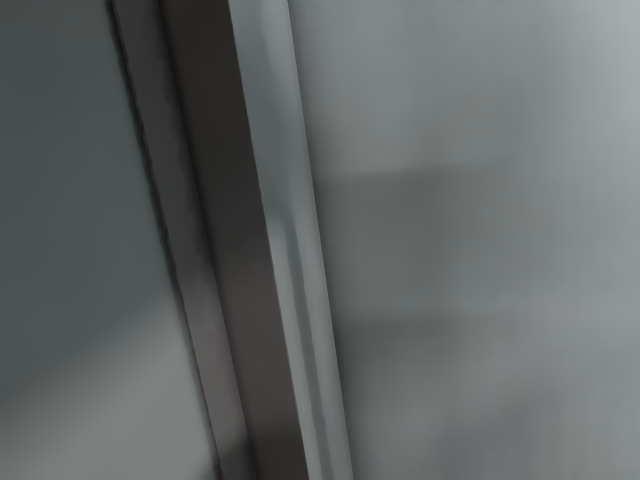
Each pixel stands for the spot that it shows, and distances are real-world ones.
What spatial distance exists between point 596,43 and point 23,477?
0.538 m

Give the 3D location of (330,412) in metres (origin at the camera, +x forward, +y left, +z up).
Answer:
(0.523, -0.013, -0.208)

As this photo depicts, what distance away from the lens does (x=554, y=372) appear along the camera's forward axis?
0.529 m

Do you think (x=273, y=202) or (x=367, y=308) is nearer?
(x=273, y=202)

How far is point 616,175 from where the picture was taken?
45.7cm

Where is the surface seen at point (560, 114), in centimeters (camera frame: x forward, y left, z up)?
(45.1, -25.0, 13.1)

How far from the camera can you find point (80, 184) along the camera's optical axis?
160 mm

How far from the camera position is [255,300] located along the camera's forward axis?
0.816 ft

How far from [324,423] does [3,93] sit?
1.475 feet

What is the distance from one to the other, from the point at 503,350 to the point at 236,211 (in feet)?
1.413

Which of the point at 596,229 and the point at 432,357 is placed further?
the point at 432,357

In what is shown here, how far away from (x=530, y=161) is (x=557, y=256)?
0.372ft

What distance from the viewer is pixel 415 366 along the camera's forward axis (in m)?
0.564

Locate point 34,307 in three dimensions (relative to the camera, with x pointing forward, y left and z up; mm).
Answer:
(138, 90, -21)

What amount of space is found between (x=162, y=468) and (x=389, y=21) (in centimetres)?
44.9

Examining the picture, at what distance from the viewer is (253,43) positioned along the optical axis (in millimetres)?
356

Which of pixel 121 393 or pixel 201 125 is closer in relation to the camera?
pixel 121 393

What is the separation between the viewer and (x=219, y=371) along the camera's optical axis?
0.808 feet

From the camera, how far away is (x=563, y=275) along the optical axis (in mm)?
496

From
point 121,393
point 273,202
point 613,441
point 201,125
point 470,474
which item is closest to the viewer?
point 121,393

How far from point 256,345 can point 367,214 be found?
0.295 meters

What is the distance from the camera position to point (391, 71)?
18.57 inches

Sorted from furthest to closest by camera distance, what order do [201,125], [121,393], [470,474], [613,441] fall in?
1. [470,474]
2. [613,441]
3. [201,125]
4. [121,393]
